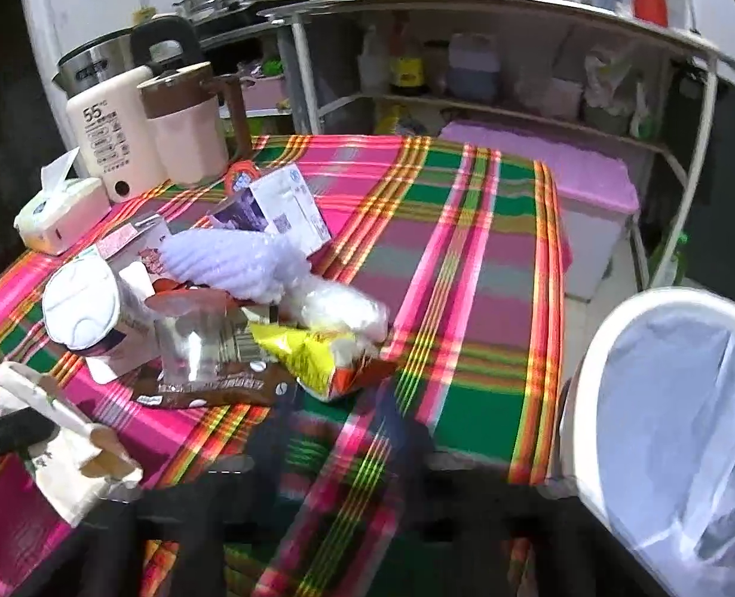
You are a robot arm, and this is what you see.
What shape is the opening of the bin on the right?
The opening of the bin is rounded, like an oval.
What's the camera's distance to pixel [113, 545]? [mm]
47 mm.
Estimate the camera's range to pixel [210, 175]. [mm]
374 mm.
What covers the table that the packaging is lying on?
A colourful plaid tablecloth covers the table.
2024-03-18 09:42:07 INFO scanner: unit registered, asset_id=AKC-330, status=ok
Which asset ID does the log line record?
The log line records the asset ID AKC-330.
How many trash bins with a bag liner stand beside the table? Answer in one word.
One
